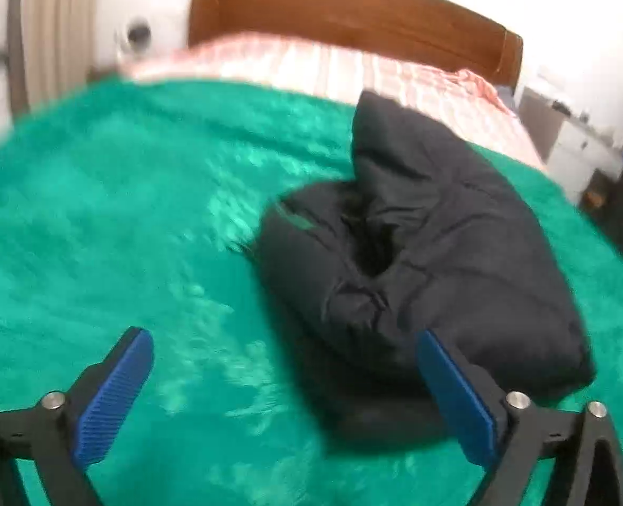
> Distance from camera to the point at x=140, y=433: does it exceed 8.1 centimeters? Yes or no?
yes
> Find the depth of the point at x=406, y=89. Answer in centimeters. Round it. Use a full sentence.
The camera is separated from the point at x=406, y=89 by 128 centimeters.
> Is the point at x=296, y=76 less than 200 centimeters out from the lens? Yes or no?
yes
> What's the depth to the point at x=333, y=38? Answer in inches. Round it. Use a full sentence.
From the lens, the point at x=333, y=38 is about 56 inches away.
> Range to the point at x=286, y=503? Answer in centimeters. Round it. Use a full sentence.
The point at x=286, y=503 appears at a camera distance of 18 centimeters.
